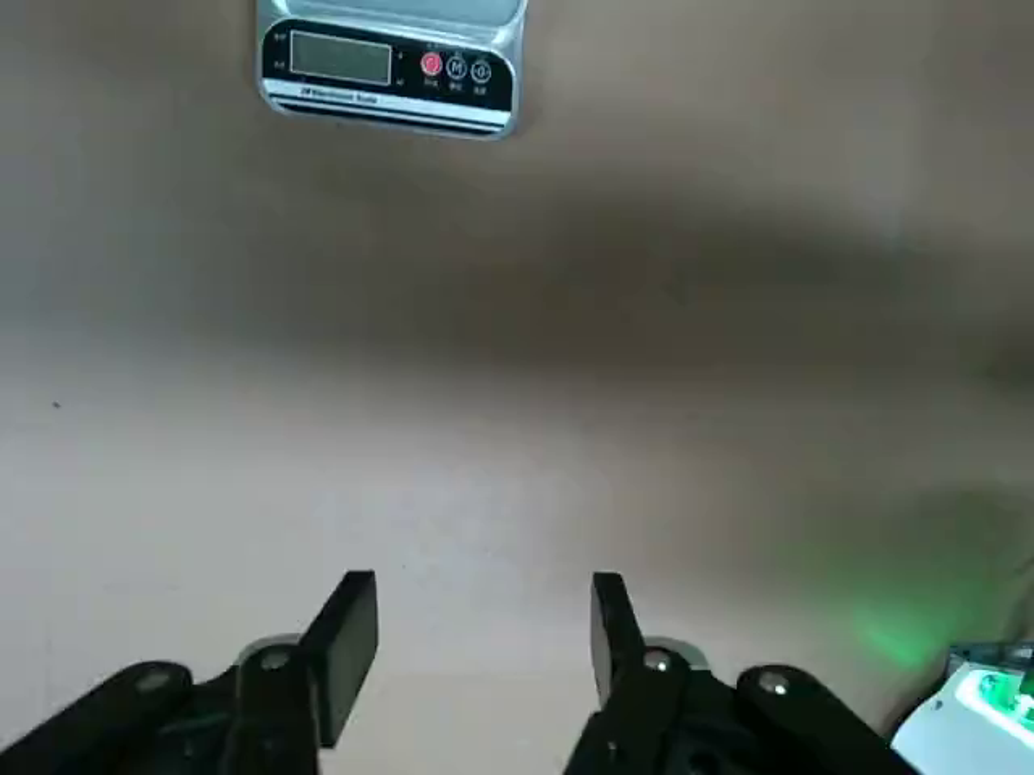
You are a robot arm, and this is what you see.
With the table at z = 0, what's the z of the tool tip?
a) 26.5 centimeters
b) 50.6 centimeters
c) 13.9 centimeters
a)
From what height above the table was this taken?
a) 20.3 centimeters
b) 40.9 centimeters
b)
